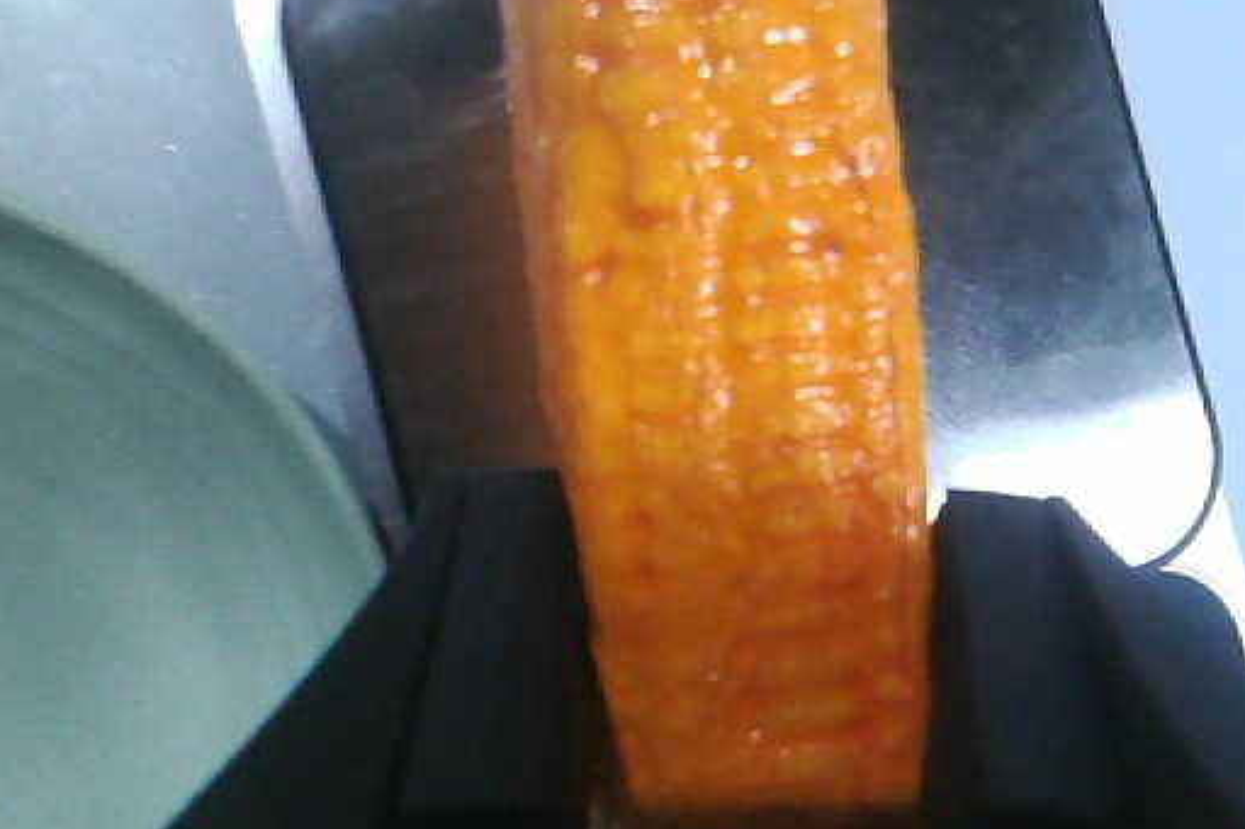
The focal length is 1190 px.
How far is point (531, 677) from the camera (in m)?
0.086
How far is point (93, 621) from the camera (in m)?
0.193
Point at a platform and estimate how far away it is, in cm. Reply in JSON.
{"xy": [1024, 254], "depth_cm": 20.6}
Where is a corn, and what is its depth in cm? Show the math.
Position in the image: (720, 305)
Endpoints: (541, 360), (919, 326)
Apparent size = √((919 − 541)² + (360 − 326)²) = 380 px
Physical size ≈ 3.2 cm
Distance from the camera = focal length × physical size / apparent size = 1190 × 3.2 / 380 = 10.0 cm
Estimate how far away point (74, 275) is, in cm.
18.3
